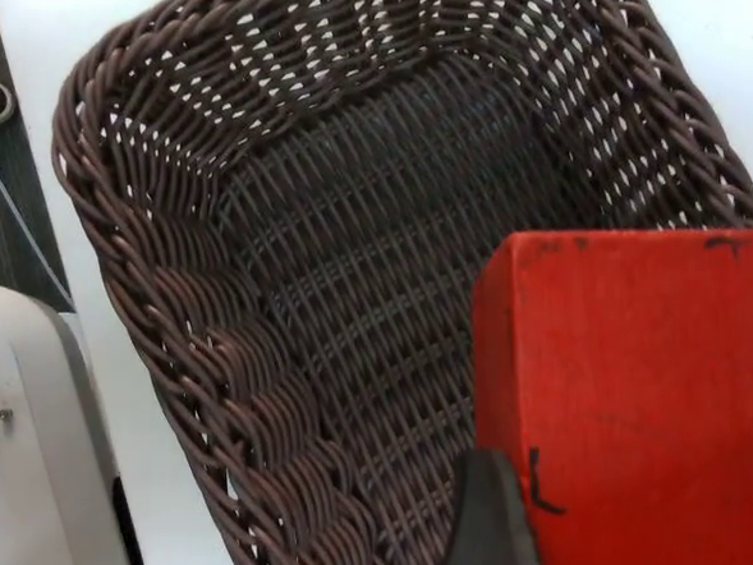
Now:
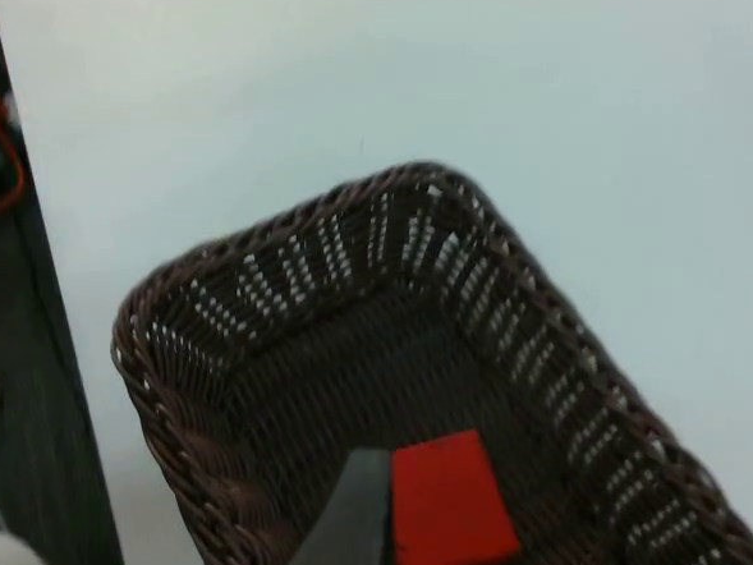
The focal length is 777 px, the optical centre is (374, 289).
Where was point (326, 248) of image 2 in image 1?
[359, 4]
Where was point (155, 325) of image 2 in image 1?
[113, 116]
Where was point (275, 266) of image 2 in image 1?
[284, 30]
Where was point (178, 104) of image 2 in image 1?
out of view
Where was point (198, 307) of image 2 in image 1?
[175, 88]
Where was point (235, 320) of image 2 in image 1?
[230, 104]
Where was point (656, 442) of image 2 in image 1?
out of view
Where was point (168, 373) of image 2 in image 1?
[134, 184]
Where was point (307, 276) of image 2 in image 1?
[331, 45]
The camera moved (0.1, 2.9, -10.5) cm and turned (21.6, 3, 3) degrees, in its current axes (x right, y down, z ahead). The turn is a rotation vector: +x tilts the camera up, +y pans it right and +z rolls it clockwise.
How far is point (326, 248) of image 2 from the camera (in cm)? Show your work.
Same point in image 1: (359, 4)
Lens distortion: small
Without the rotation = (359, 4) rotated by (-21.6, -3, -3) degrees = (313, 311)
Shift in y = 311 - 248 = 63 px
Pixels from centre = 311 - 289 = 22 px
Depth = (focal length * move down - pixels from centre * move ahead) / shift = (777 * 2.9 - 22 * (-10.5)) / 63 = (2253.3 - (-231)) / 63 = 2484.3 / 63 = 39.4 cm
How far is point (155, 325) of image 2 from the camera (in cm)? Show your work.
Same point in image 1: (113, 116)
Lens distortion: small
Without the rotation = (113, 116) rotated by (-21.6, -3, -3) degrees = (68, 427)
Shift in y = 427 - 325 = 102 px
Pixels from centre = 427 - 289 = 138 px
Depth = (focal length * move down - pixels from centre * move ahead) / shift = (777 * 2.9 - 138 * (-10.5)) / 102 = (2253.3 - (-1449)) / 102 = 3702.3 / 102 = 36.3 cm
